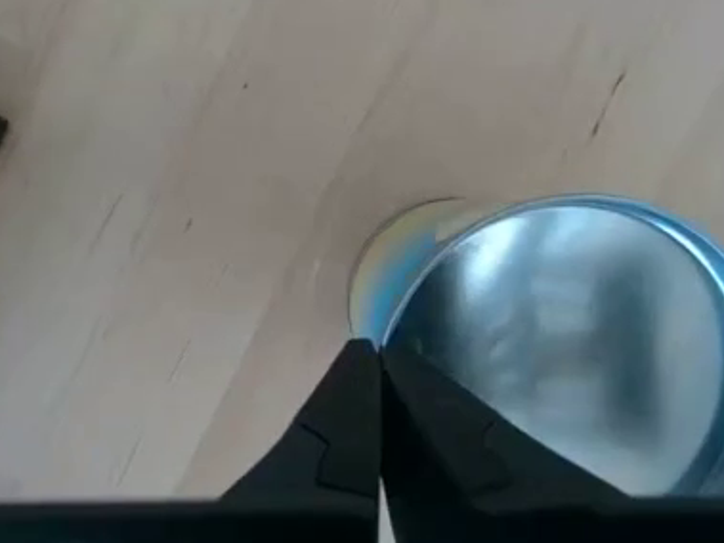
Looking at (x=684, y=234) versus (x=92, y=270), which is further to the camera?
(x=92, y=270)

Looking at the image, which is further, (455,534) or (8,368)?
(8,368)

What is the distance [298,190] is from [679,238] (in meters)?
0.109

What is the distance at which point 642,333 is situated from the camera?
0.129 metres

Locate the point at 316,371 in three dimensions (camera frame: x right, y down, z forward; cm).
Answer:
(-1.5, 3.3, 20.1)

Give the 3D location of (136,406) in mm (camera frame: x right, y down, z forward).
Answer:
(-75, 44, 199)

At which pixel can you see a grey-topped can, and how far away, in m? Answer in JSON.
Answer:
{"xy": [572, 358], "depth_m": 0.130}

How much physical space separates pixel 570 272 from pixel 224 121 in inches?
4.52

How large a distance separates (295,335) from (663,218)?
0.115m

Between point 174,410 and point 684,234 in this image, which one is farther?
point 174,410

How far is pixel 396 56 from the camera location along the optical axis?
19.1 cm

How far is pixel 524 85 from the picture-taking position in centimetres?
19.4

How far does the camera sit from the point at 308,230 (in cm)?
19.5

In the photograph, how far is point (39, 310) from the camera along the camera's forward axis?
193mm

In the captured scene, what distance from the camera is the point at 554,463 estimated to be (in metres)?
0.066

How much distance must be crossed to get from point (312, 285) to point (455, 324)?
7.8 cm

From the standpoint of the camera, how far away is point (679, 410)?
130mm

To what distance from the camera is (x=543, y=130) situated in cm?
19.6
